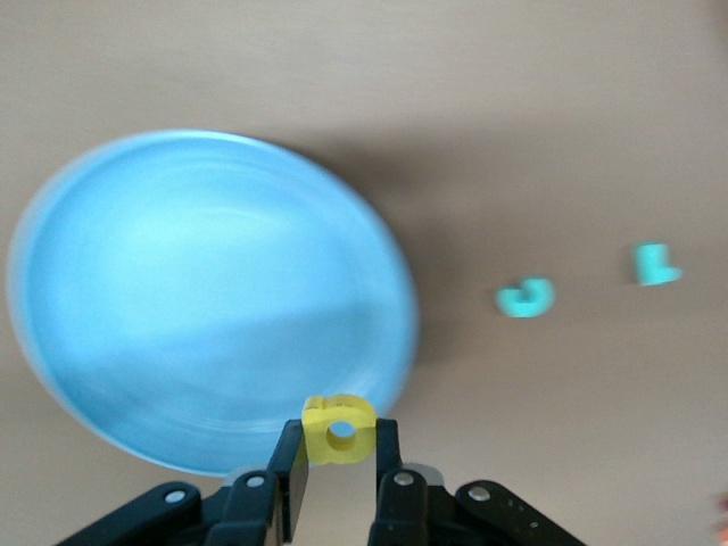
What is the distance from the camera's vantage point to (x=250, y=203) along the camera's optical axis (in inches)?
8.74

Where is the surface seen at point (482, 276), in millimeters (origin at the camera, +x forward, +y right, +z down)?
(249, 65, -1)

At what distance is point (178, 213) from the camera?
8.75 inches

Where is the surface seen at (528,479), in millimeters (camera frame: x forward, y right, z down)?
(305, 112, 141)

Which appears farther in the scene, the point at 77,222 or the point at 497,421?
the point at 497,421

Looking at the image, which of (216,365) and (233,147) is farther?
(216,365)

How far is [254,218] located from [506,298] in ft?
0.473

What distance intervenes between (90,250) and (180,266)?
4.3 centimetres

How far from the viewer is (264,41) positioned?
20.1cm

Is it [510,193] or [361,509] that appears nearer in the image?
[510,193]

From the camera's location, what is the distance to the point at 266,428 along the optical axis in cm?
26.7

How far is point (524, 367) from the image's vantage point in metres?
0.272

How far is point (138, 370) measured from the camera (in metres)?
0.250

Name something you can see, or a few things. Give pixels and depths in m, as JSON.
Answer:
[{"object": "round medium-blue plate", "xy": [204, 297], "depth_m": 0.240}]

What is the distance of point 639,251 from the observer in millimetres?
245

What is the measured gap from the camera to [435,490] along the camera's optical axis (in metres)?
0.121

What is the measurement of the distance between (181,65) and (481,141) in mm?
148

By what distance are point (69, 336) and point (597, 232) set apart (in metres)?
0.291
